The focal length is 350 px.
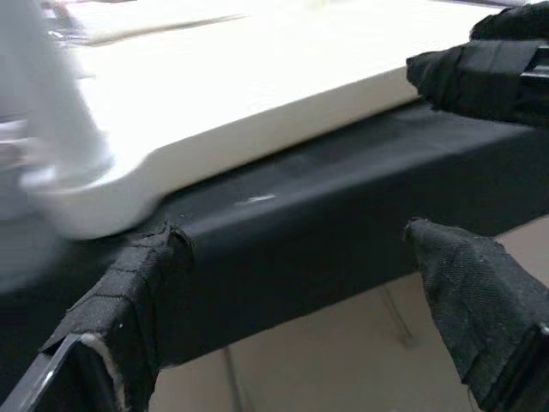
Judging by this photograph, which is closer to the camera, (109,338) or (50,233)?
(109,338)

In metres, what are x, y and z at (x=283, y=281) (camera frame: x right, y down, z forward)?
(0.005, 0.042, 0.191)

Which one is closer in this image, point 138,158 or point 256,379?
point 138,158

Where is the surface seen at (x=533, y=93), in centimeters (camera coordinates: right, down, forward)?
(9.0, -3.8, 11.9)

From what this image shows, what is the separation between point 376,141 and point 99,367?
0.624 ft

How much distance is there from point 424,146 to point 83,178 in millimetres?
186

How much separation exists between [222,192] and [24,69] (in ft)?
0.332

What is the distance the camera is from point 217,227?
17.1cm

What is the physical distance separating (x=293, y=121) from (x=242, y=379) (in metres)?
0.728

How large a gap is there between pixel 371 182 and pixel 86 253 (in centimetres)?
14.7

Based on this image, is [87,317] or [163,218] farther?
[163,218]

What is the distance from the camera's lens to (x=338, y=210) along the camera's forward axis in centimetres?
18.2

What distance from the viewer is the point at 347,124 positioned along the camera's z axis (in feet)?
0.757

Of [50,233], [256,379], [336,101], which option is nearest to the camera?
[50,233]

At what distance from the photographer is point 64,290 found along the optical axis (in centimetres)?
15.9

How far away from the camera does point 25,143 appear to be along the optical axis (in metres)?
0.161

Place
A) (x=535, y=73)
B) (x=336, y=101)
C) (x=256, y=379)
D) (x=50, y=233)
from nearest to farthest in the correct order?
(x=535, y=73) < (x=50, y=233) < (x=336, y=101) < (x=256, y=379)

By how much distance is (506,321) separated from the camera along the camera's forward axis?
0.214 ft

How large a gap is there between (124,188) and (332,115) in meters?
0.133

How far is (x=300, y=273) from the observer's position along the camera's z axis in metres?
0.193

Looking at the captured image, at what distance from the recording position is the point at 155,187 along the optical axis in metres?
0.192

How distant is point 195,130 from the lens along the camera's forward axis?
20.2 cm

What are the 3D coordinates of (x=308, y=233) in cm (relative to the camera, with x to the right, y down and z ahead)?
(1.7, 1.6, 18.2)
